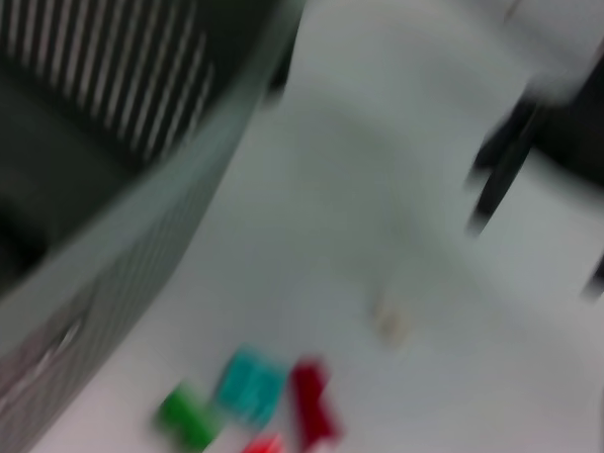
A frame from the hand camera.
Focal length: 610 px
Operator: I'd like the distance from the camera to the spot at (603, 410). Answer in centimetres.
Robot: The range from the camera to the spot at (603, 410) is 45.2 centimetres.
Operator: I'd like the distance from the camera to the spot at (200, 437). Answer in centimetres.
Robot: The range from the camera to the spot at (200, 437) is 30.1 centimetres.
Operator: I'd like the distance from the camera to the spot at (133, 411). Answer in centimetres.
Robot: The range from the camera to the spot at (133, 411) is 30.7 centimetres.
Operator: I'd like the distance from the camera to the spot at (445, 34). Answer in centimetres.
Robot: The range from the camera to the spot at (445, 34) is 72.3 centimetres.
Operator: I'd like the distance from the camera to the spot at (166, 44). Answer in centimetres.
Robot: The range from the camera to the spot at (166, 44) is 33.2 centimetres.
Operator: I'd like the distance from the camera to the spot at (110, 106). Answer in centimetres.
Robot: The range from the camera to the spot at (110, 106) is 37.3 centimetres.
